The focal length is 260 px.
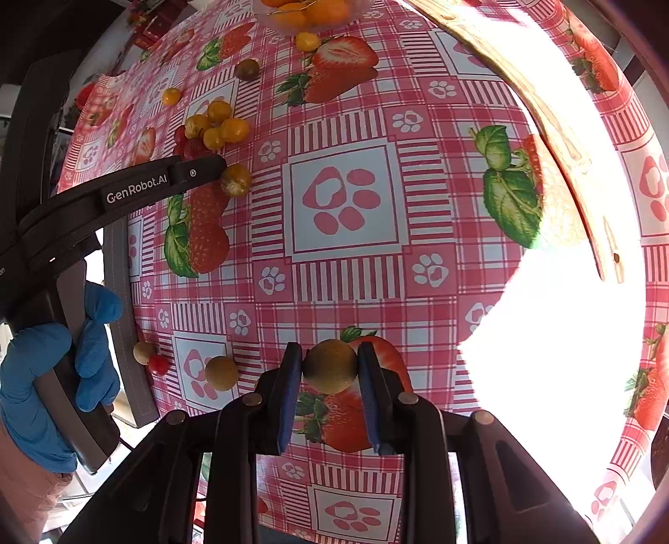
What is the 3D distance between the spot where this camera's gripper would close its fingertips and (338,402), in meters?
0.045

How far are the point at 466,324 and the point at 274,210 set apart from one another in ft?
0.457

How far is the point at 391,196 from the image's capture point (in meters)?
0.140

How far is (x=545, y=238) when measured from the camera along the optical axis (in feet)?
0.357

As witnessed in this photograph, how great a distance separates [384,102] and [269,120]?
0.088m

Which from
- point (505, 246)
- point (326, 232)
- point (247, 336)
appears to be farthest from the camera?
point (247, 336)

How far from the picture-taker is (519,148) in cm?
11.0

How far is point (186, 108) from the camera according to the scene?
0.669 ft

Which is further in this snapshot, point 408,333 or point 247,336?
point 247,336

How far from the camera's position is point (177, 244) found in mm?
197

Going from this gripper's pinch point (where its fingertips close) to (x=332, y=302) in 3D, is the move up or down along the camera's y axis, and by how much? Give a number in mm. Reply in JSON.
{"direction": "up", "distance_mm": 26}

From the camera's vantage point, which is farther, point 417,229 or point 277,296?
point 277,296

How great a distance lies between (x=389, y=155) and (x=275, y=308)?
0.397 ft

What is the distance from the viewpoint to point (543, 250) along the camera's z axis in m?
0.109

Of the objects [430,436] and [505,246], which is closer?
[430,436]

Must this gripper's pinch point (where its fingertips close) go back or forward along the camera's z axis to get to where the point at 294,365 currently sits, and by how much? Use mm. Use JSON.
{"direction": "back", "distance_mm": 31}

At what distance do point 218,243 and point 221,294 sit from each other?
39 mm

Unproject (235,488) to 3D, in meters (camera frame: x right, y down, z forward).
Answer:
(-0.020, 0.044, 0.040)

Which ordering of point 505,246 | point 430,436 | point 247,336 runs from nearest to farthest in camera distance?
point 430,436 → point 505,246 → point 247,336

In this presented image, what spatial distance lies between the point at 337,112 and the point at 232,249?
0.123m

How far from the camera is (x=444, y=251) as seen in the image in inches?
5.15

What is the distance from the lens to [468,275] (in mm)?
127

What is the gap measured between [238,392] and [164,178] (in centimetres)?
15.9

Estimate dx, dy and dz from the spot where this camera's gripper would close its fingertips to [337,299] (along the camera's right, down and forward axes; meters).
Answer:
(0.004, -0.028, 0.023)

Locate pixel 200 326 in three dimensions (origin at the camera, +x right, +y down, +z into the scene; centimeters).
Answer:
(-10.4, 3.4, 19.0)

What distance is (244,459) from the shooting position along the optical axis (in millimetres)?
50

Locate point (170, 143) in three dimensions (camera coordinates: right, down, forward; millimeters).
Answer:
(-171, -153, 209)
